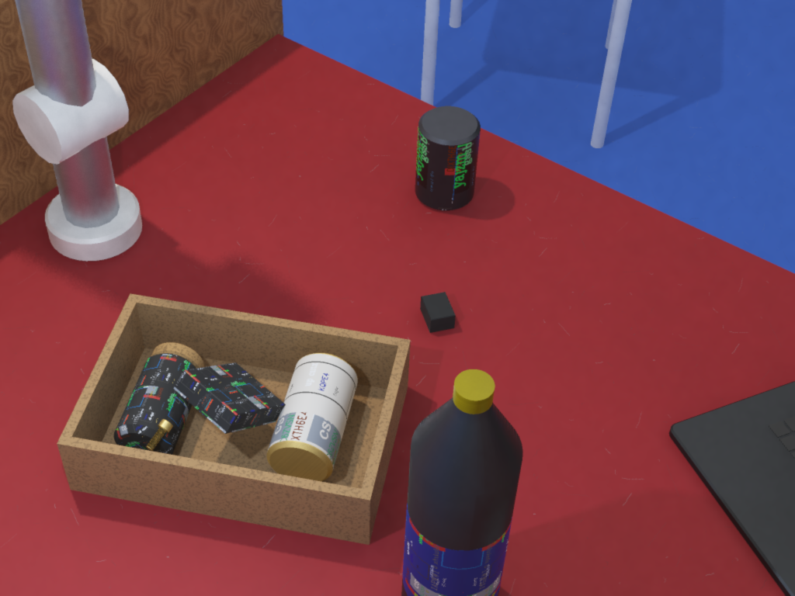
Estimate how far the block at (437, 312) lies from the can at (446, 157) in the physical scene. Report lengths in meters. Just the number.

0.20

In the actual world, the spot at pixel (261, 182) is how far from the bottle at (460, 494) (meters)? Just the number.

0.70

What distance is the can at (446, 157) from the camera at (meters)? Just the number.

1.41

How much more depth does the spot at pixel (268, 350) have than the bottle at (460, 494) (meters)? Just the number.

0.36

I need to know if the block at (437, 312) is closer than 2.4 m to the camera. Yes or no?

Yes

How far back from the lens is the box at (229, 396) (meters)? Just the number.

1.13

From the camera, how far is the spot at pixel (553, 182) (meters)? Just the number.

1.52

